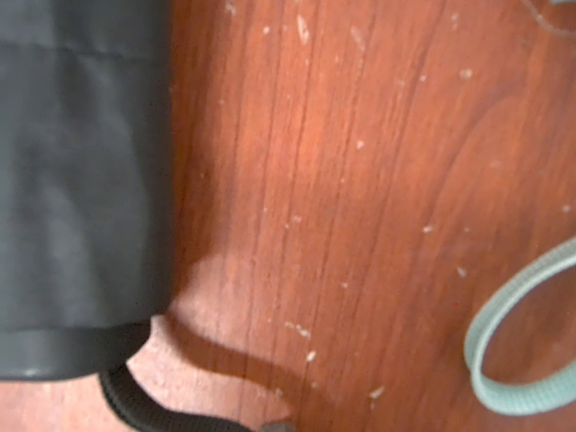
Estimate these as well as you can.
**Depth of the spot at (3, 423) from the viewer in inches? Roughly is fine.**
4

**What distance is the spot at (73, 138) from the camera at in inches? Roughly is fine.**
3

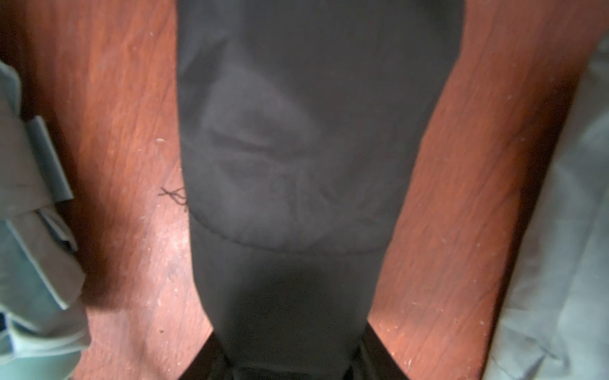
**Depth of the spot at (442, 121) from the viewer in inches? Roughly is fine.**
3

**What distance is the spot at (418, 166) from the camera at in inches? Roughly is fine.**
3

